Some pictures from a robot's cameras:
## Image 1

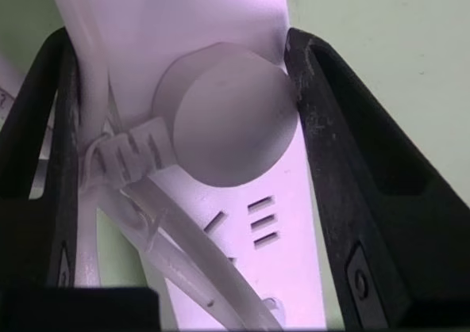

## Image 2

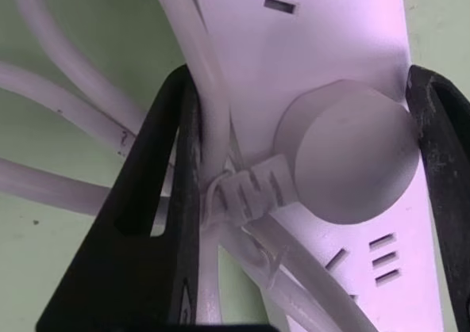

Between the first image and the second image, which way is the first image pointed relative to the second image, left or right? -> right
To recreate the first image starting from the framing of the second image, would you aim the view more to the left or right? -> right
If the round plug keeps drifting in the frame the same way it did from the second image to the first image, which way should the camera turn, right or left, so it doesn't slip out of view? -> left
